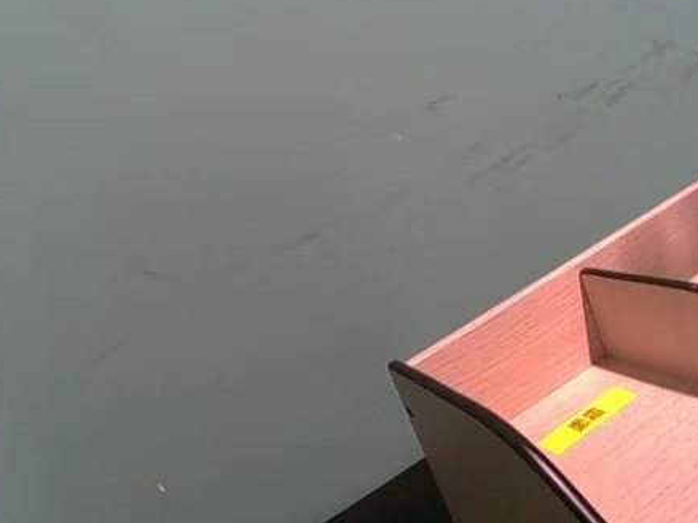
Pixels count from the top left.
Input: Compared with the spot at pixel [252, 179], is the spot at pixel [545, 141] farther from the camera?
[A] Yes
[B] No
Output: A
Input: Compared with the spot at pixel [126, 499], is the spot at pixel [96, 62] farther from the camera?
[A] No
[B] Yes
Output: A
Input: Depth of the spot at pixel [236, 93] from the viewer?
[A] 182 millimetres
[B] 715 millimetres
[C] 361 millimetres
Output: C
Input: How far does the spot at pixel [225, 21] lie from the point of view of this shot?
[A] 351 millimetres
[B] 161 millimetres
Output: A
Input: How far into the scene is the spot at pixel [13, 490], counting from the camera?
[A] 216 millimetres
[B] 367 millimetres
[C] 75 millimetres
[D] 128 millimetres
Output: B
